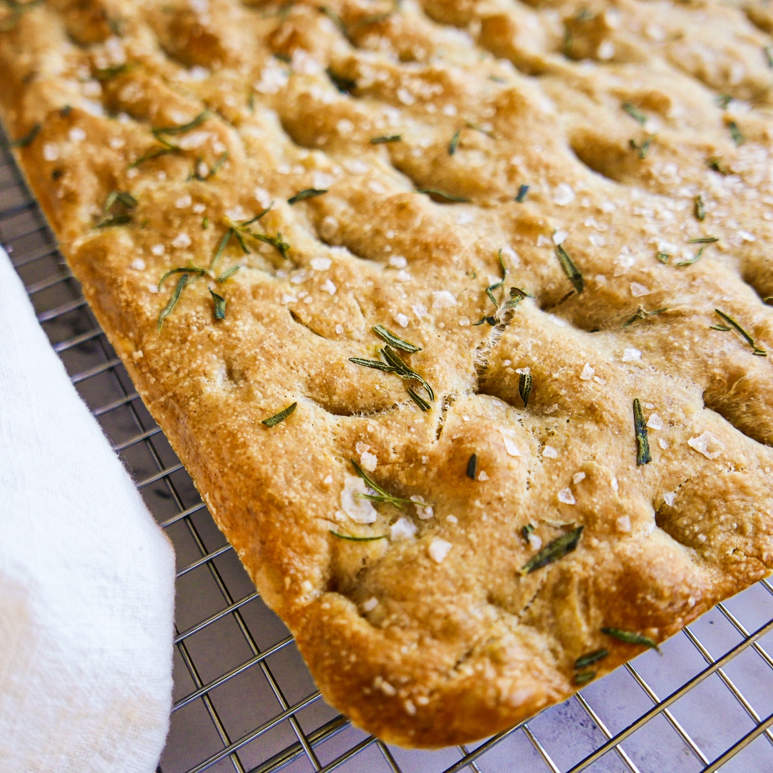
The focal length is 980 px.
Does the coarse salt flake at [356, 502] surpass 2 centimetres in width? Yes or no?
no
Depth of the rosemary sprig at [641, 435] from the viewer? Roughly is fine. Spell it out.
twenty-four centimetres
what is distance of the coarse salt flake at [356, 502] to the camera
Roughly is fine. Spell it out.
twenty-three centimetres
